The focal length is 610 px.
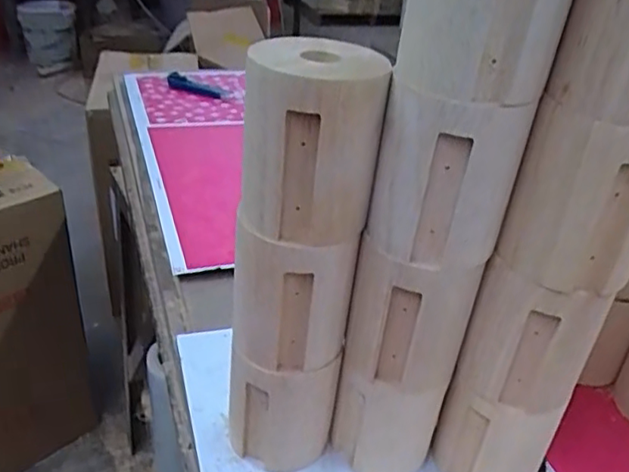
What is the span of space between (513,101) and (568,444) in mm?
319

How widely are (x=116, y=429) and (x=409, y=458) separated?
100.2 centimetres

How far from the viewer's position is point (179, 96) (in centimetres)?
118.2

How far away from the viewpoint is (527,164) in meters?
0.340

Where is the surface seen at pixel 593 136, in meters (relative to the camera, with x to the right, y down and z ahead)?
(0.139, -0.049, 0.302)

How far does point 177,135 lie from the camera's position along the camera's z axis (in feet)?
3.425

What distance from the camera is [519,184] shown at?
1.140ft

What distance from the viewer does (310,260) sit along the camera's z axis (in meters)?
0.360

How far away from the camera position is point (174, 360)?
1.928ft

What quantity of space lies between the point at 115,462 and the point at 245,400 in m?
0.962

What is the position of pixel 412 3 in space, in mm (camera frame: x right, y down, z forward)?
(51, -121, 316)

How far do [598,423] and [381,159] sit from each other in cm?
33.5

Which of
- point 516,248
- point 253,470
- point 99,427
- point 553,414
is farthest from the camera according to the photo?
point 99,427

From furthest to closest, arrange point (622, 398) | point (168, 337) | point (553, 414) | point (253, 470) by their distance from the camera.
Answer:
1. point (168, 337)
2. point (622, 398)
3. point (253, 470)
4. point (553, 414)

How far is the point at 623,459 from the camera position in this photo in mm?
491

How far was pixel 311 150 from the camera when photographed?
333 mm

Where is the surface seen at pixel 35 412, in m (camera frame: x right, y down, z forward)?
(-0.515, 0.326, 1.121)

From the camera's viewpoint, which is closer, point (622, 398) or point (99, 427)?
point (622, 398)

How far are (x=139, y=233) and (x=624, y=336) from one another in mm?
573

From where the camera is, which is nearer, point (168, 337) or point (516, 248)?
point (516, 248)

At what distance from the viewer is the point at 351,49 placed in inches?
14.32

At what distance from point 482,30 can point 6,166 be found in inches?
38.94

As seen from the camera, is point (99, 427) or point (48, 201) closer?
point (48, 201)
